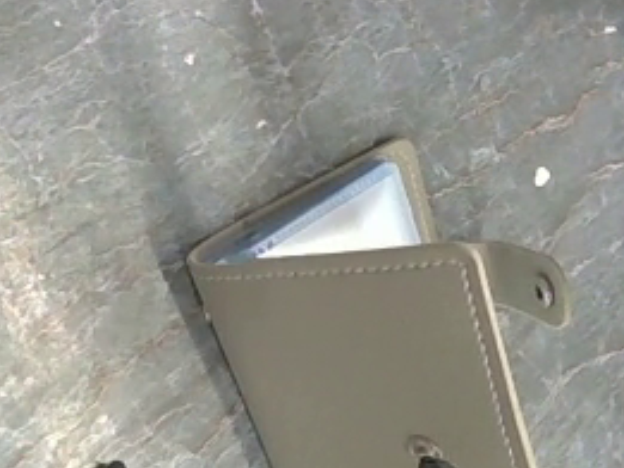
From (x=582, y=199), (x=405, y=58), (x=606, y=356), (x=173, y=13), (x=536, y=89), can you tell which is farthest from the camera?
(x=606, y=356)

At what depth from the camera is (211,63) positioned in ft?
0.776

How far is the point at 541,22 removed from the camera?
1.004ft

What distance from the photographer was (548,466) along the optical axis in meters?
0.343

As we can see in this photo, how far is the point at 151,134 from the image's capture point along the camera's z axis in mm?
229

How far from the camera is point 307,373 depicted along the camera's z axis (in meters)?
0.229

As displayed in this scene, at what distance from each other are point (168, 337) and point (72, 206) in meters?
0.043

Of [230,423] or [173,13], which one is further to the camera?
[230,423]

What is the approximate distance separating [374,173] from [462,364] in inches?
3.00

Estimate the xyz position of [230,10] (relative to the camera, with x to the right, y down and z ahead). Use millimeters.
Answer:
(-20, -54, 238)

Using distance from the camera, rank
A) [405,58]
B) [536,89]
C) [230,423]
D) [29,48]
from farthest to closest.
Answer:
[536,89], [405,58], [230,423], [29,48]

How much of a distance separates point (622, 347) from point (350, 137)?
0.160 meters

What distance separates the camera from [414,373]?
0.679ft

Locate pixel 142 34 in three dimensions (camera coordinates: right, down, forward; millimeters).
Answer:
(-40, -46, 225)

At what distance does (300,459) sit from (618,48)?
18.2cm

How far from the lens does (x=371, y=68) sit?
0.267 m

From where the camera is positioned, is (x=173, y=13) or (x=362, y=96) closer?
(x=173, y=13)

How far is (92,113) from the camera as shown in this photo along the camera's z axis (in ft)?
0.720

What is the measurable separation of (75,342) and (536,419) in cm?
18.2

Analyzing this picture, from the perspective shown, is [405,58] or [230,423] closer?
[230,423]

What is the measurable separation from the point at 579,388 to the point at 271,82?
0.577 feet

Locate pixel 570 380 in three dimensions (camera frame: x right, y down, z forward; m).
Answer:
(0.095, 0.054, 0.343)

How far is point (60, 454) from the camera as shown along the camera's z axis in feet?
0.734
